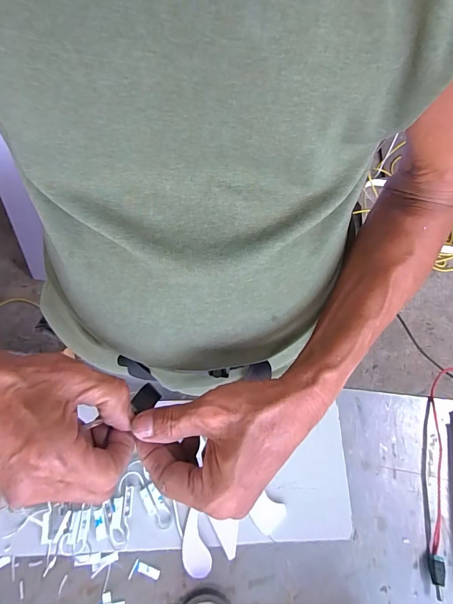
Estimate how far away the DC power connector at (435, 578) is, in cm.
35.6
